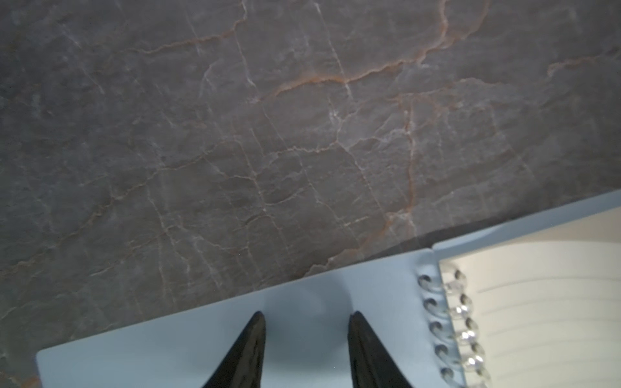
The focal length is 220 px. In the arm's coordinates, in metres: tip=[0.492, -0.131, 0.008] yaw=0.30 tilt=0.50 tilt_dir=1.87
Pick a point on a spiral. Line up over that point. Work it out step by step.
Spiral: at (446, 322)
Spot straight below the gripper: (308, 316)
Error right in the picture ~ 0.061 m
Error up in the picture ~ -0.002 m
Picture right, in the arm's axes = (cos(yaw), sin(yaw)) = (cos(0.30), sin(0.30)) = (0.955, 0.296)
Picture up, in the arm's axes = (-sin(yaw), cos(yaw)) = (-0.296, 0.955)
Move = error right * picture right + error up * picture up = 0.061 * (0.955, 0.296) + (-0.002) * (-0.296, 0.955) = (0.059, 0.016) m
Target = tip + move = (0.492, -0.131) + (0.059, 0.016) = (0.551, -0.115) m
Length of the move = sqrt(0.059**2 + 0.016**2) = 0.061 m
Already lined up (within 0.02 m)? 0.061 >= 0.02, so no
